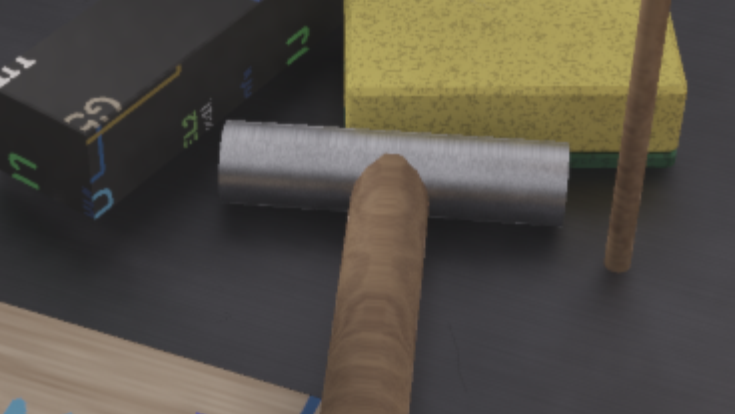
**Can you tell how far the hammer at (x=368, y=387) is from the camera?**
21.1 inches

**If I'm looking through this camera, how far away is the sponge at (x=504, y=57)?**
25.1 inches

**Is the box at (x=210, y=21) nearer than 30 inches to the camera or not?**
Yes

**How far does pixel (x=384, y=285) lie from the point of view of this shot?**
22.3 inches

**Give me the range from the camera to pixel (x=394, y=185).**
23.7 inches

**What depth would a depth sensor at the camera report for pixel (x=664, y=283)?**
23.9 inches

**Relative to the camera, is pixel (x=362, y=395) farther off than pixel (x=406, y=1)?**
No

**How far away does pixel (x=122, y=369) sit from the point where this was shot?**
22.6 inches

